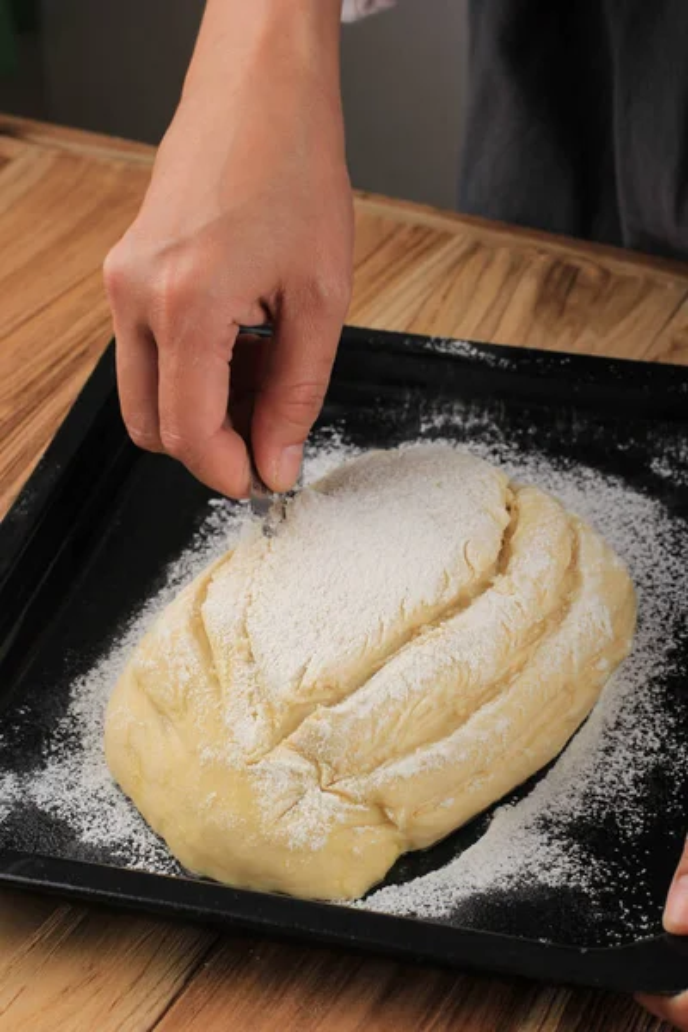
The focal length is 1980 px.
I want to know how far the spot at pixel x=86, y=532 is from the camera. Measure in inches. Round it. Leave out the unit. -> 40
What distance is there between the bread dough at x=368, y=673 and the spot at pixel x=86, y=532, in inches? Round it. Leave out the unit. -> 8
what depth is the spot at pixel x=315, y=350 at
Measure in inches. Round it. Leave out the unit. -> 34
